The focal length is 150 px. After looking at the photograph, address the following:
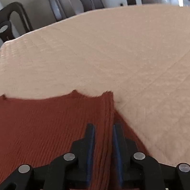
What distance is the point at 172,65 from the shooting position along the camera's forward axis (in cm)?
19.8

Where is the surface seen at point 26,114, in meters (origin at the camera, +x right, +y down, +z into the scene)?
(-0.112, 0.033, 0.221)

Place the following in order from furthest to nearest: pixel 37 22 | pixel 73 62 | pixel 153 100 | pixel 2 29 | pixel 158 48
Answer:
pixel 37 22 > pixel 2 29 > pixel 73 62 > pixel 158 48 > pixel 153 100

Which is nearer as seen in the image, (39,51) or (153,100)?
(153,100)

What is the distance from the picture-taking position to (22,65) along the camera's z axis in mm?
360

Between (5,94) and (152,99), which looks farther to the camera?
(5,94)

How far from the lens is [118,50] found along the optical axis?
0.261 metres

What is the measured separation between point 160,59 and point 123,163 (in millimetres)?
190

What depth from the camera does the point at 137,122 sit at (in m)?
0.164

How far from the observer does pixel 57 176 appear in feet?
0.206

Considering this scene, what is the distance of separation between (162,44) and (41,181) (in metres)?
0.260

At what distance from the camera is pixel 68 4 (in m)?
0.882

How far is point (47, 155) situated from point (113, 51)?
206 mm

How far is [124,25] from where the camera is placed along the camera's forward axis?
0.316 meters

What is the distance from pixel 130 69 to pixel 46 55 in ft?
0.723

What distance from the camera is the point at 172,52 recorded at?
216 mm

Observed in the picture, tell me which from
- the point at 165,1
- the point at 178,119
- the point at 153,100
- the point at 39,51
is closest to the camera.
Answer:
the point at 178,119

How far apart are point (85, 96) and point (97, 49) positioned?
122mm

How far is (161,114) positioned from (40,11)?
114.9cm

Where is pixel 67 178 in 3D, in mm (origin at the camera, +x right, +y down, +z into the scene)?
(-15, 43, 67)

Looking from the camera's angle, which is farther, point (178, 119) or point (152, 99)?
point (152, 99)

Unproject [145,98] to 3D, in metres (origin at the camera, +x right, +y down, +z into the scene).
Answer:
(0.064, 0.005, 0.180)

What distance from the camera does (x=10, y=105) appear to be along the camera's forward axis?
0.255 m
